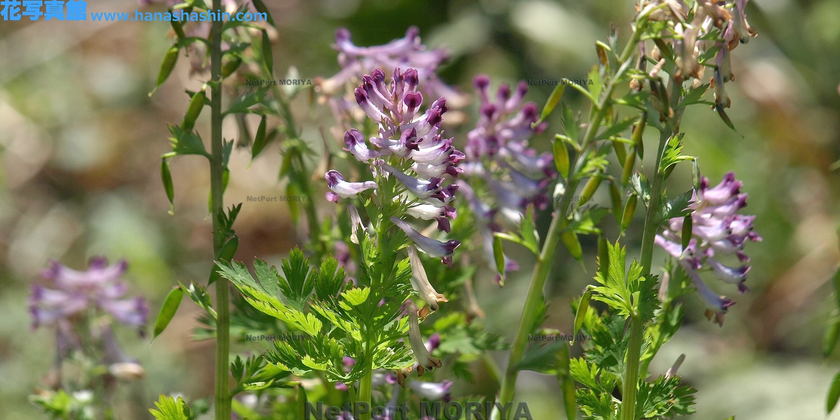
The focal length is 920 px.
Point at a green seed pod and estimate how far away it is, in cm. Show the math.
Pixel: (167, 184)
Endpoints: (163, 158), (173, 213)
Size in pixels = sqrt((173 - 163)**2 + (213 - 158)**2) = 56 px
Physical size ~ 1.4 cm
Distance = focal length * physical size / size in pixels = 920 * 1.4 / 56 = 23.0 cm
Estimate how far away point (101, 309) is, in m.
0.33
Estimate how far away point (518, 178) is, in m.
0.27
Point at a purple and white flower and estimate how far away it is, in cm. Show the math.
Pixel: (713, 238)
Endpoints: (716, 320), (726, 174)
Size in pixels = sqrt((726 - 716)**2 + (320 - 174)**2) = 146 px
Physical size ~ 3.5 cm
Distance = focal length * physical size / size in pixels = 920 * 3.5 / 146 = 22.1 cm
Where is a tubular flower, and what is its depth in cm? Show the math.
Pixel: (503, 164)
Endpoints: (500, 283), (506, 85)
Size in pixels = sqrt((506 - 500)**2 + (283 - 85)**2) = 198 px
Physical size ~ 5.8 cm
Distance = focal length * physical size / size in pixels = 920 * 5.8 / 198 = 26.9 cm
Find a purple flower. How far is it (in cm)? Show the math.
Pixel: (389, 61)
Endpoints: (316, 80), (468, 96)
Size in pixels = sqrt((468 - 316)**2 + (96 - 80)**2) = 153 px
Physical size ~ 4.6 cm
Distance = focal length * physical size / size in pixels = 920 * 4.6 / 153 = 27.7 cm
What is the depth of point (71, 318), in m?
0.33
